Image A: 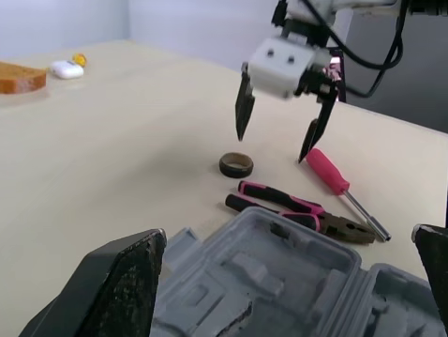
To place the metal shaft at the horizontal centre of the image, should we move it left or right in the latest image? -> Left
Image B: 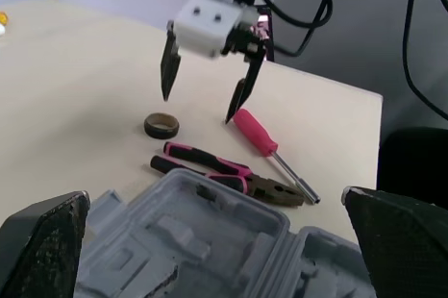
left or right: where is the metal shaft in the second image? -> Right
